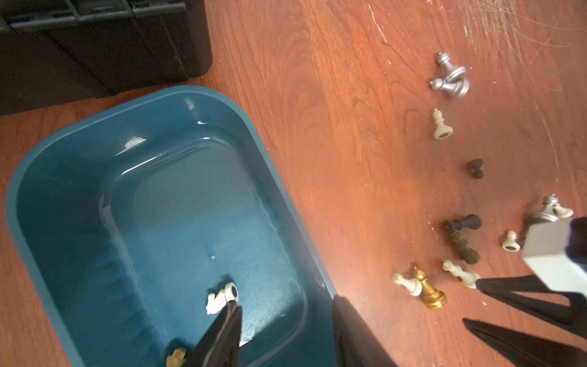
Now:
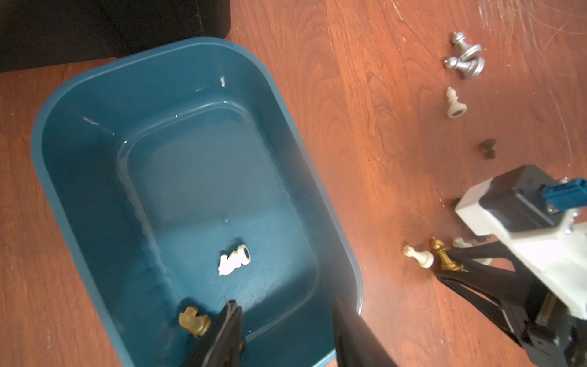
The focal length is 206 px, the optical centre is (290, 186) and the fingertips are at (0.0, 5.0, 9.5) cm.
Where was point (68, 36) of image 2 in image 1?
[43, 86]
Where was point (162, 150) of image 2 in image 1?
[145, 191]
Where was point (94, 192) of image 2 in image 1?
[73, 246]
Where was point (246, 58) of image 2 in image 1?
[221, 101]
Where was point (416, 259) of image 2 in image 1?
[405, 286]
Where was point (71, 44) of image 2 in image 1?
[47, 92]
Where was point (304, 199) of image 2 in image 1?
[289, 232]
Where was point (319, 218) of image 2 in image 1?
[301, 250]
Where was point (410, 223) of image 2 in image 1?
[399, 248]
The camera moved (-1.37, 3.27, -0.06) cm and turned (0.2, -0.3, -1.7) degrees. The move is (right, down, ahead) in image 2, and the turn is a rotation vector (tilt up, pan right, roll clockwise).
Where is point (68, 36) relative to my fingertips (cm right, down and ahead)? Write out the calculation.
In image 1: (43, 86)
Lens distortion: small
With the camera's turn undone = (43, 86) rotated by (-0.2, 0.3, 1.7) degrees = (49, 80)
Disparity in y = 80 - 36 = 44 px
Pixels from centre = 80 - 186 = -106 px
Depth = (focal length * move down - pixels from centre * move ahead) / disparity = (206 * 3.27 - (-106) * (-0.06)) / 44 = (673.62 - 6.36) / 44 = 667.26 / 44 = 15.2 cm
Right of the camera ≈ -16.4 cm
Down from the camera ≈ -10.5 cm
From the fingertips = (right, down, depth) - fingertips = (-16.4, -10.5, 15.2) - (0.0, 5.0, 9.5) = (-16.4, -15.5, 5.7) cm
Between the fingers? no
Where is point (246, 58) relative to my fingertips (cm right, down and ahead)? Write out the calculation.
In image 1: (221, 101)
Lens distortion: small
With the camera's turn undone = (221, 101) rotated by (-0.2, 0.3, 1.7) degrees = (225, 100)
Disparity in y = 100 - 58 = 42 px
Pixels from centre = 100 - 186 = -86 px
Depth = (focal length * move down - pixels from centre * move ahead) / disparity = (206 * 3.27 - (-86) * (-0.06)) / 42 = (673.62 - 5.16) / 42 = 668.46 / 42 = 15.9 cm
Right of the camera ≈ -3.3 cm
Down from the camera ≈ -9.3 cm
From the fingertips = (right, down, depth) - fingertips = (-3.3, -9.3, 15.9) - (0.0, 5.0, 9.5) = (-3.3, -14.3, 6.4) cm
Between the fingers? no
